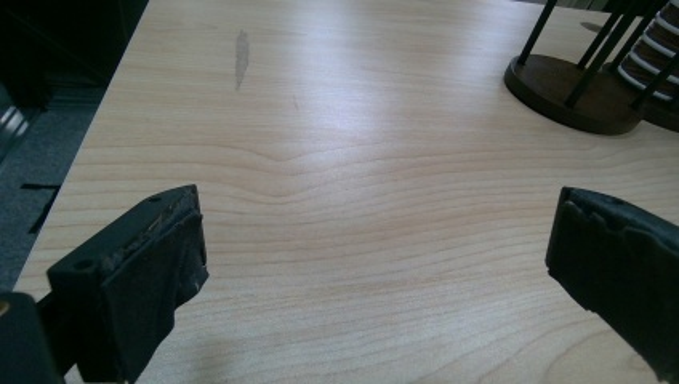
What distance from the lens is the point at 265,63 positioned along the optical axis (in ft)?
0.813

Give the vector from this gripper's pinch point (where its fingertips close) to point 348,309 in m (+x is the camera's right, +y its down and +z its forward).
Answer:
(-0.006, 0.036, 0.014)

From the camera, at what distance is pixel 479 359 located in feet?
0.399

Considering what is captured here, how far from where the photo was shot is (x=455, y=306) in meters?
0.135

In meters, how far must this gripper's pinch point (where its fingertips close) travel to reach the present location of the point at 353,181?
0.064

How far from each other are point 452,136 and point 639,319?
167mm

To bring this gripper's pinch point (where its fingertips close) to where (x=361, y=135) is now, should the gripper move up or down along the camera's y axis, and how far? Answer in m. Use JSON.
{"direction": "up", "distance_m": 0.041}

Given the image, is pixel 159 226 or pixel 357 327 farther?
pixel 357 327

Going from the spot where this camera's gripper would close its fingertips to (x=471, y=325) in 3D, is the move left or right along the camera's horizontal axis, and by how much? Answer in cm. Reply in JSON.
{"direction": "right", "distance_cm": 4.0}

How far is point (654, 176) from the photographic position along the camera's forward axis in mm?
227

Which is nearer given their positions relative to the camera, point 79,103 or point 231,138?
point 231,138

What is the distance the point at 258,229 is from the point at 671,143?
31.8 centimetres

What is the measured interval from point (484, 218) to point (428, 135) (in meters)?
0.068

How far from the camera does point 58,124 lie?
108.3 centimetres

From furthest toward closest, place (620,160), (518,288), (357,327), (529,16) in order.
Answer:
(529,16) > (620,160) > (518,288) > (357,327)

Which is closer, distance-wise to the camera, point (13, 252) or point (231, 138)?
point (231, 138)

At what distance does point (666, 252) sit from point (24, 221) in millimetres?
1132

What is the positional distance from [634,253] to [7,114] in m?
1.504

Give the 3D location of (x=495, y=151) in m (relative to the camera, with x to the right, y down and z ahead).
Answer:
(0.098, -0.026, 0.217)

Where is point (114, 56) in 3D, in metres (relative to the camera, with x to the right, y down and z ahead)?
(-0.735, -0.443, 1.126)

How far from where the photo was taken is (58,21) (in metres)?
1.066

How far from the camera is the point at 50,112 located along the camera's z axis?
43.72 inches

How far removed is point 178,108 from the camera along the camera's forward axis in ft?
0.639

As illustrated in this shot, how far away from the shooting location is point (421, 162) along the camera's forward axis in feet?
0.644

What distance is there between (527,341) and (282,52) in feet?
0.790

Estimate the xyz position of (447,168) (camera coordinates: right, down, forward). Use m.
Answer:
(0.061, -0.013, 0.196)

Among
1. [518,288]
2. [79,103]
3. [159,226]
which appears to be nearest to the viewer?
[159,226]
